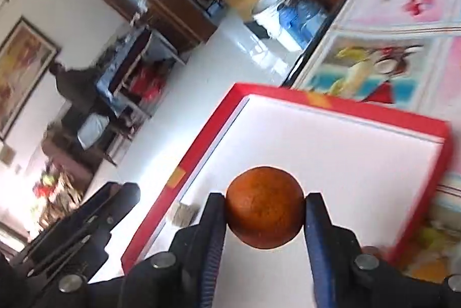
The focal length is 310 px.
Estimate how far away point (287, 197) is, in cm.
11.4
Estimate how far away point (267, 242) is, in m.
0.113
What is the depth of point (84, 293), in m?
0.065
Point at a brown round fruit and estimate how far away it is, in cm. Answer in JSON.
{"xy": [264, 199], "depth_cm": 11.2}
